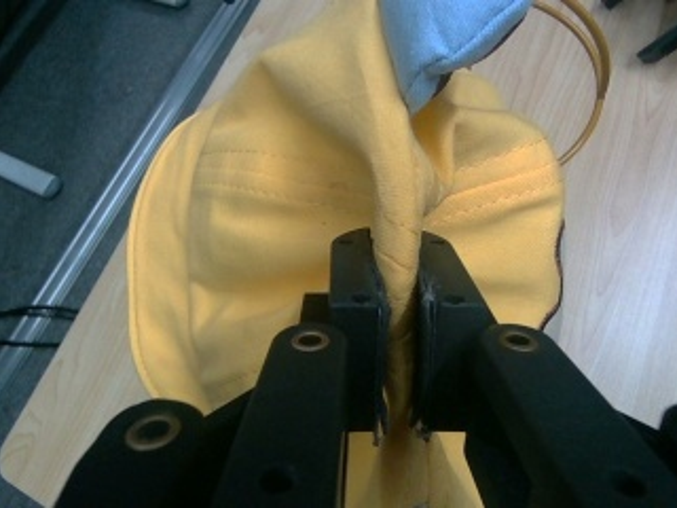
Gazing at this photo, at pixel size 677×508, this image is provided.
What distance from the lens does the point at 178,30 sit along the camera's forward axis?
1495 millimetres

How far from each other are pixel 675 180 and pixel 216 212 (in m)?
0.432

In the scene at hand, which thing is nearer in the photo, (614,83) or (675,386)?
(675,386)

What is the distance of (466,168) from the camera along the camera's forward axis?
0.157 meters

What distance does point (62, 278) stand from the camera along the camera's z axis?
1259 millimetres

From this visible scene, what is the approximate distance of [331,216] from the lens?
0.497ft

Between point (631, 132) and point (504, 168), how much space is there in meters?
0.370

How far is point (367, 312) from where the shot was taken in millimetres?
80

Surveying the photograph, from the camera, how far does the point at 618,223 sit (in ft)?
1.339

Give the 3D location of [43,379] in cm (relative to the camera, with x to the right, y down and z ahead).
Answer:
(-30.5, 13.0, 47.5)

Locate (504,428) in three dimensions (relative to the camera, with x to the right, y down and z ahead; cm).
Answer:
(2.3, 2.4, 6.2)

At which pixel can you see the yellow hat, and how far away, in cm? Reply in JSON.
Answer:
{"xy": [320, 180], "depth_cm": 15.0}

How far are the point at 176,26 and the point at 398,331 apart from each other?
1.696 metres

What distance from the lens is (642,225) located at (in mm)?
404

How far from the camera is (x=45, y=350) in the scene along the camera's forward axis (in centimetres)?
119.0

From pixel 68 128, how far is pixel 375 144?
164.5 cm

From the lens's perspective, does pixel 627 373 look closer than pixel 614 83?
Yes

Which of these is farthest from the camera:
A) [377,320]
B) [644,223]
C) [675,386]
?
[644,223]
